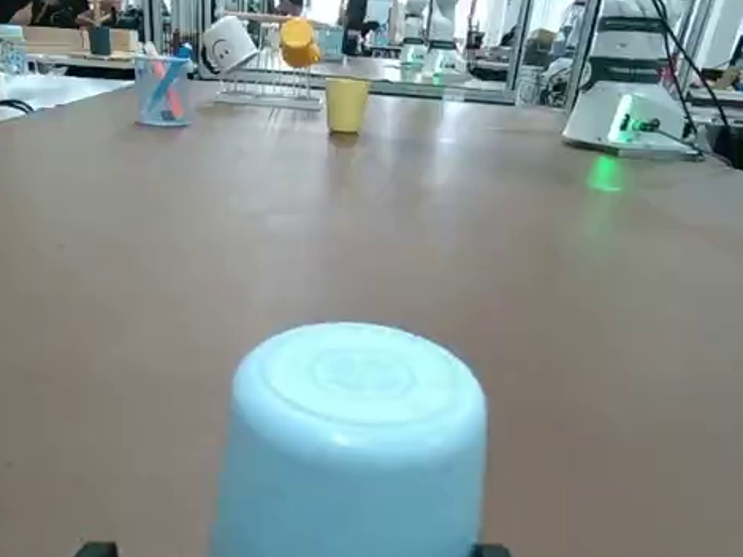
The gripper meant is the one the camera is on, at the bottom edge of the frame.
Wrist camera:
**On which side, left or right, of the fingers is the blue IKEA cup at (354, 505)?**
right

